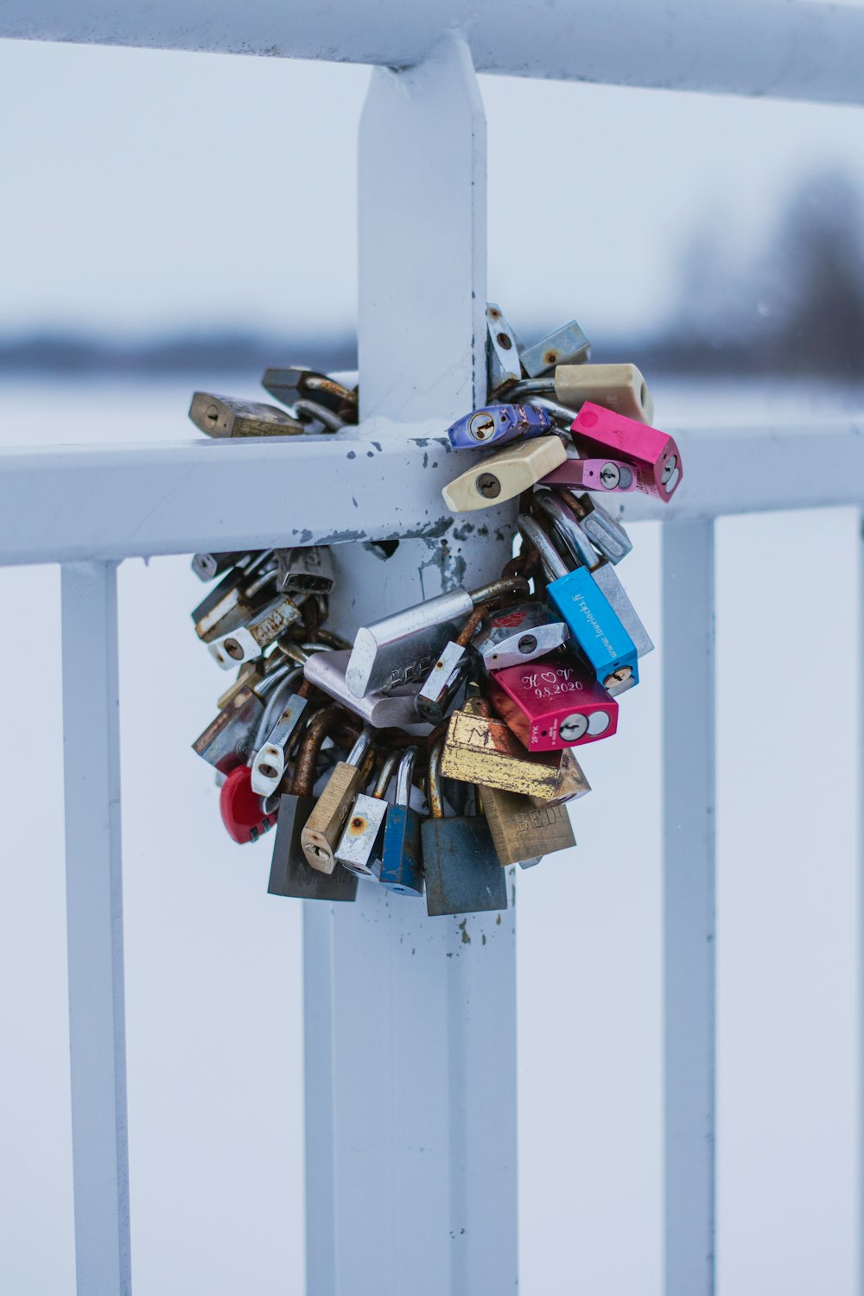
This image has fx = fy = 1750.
- Please estimate how far the cream colored padlock seen at (504, 474) lies from the padlock seen at (295, 818). Reply in plain English.
- The direct distance between the cream colored padlock seen at (504, 474) and the padlock seen at (295, 818) works out to 167 mm.
- The pink padlock seen at (552, 704) from the blue padlock seen at (584, 612), distance? Reply in plain English.
- As the crow flies, the pink padlock seen at (552, 704) to the blue padlock seen at (584, 612) is 39 mm.
- Check whether the distance from the camera to the padlock seen at (295, 818) exceeds 500 mm. Reply YES or NO.
- YES
- Looking at this photo, what's the depth of the silver padlock seen at (415, 638)? Reply in plain English.
- From where the picture was taken, the silver padlock seen at (415, 638) is about 677 mm away.
- Can you tell how far the pink padlock seen at (552, 704) is from the camera? Reply in plain English.
- Measured from the camera, the pink padlock seen at (552, 704) is 676 mm away.
- Which of the cream colored padlock seen at (504, 474) or point (678, 802) is the shorter distance from the camera? Reply in plain English.
- Out of the cream colored padlock seen at (504, 474) and point (678, 802), closest to the camera is the cream colored padlock seen at (504, 474).
- In this photo, does the blue padlock seen at (584, 612) lie less than 410 mm from the point the shot was taken from? Reply YES or NO.
- NO
